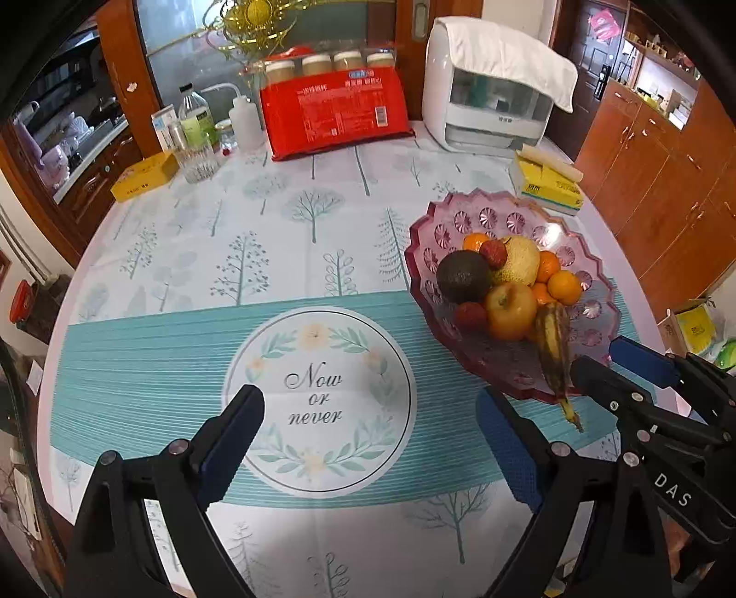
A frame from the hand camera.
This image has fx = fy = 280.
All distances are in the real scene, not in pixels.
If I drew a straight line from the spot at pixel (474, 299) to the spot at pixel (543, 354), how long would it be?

9.2 cm

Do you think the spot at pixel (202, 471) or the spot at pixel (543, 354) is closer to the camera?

the spot at pixel (202, 471)

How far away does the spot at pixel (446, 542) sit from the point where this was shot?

19.7 cm

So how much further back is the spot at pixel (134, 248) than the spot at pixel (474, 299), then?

11.4 cm

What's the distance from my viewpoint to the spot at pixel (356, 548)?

19.7 cm

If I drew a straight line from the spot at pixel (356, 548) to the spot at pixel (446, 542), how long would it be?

8.6 cm

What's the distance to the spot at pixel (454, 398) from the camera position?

27.0 cm

